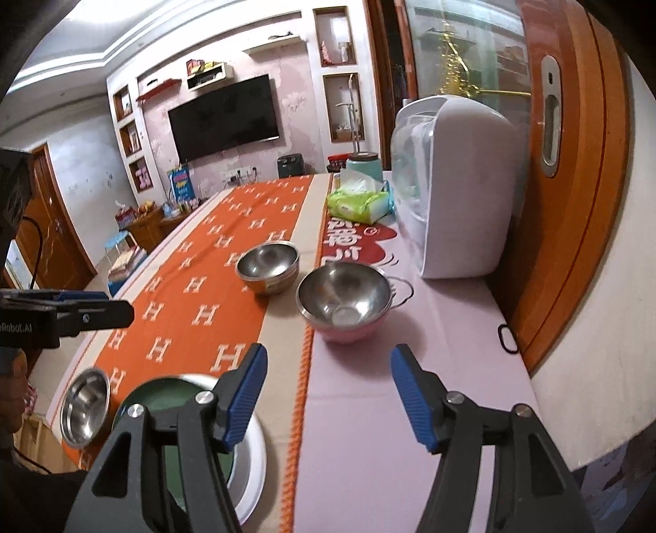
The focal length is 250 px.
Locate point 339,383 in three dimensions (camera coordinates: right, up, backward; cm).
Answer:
(1.3, -12.4, -28.8)

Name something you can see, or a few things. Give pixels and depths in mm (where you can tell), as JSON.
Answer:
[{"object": "shallow steel dish", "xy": [84, 406]}, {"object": "steel-lined pink bowl", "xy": [345, 301], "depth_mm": 349}]

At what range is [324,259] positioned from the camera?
0.503 metres

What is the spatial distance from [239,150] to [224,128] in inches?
11.08

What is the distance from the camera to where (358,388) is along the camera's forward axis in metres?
0.279

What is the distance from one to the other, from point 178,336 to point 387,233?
482mm

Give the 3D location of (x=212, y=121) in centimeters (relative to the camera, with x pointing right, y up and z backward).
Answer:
(-109.6, 151.2, -182.3)

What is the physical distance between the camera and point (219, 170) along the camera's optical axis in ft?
7.199

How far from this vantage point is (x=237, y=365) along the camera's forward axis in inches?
12.75

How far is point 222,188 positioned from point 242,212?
190.4cm

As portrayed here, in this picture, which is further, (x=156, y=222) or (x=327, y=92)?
(x=156, y=222)

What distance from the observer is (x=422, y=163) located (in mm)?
314

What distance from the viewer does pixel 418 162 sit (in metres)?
0.322

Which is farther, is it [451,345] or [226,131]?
[226,131]

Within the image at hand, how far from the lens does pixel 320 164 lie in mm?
2135

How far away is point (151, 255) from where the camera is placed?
651mm

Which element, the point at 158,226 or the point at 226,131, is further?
the point at 158,226

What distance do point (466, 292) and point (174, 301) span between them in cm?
56.2
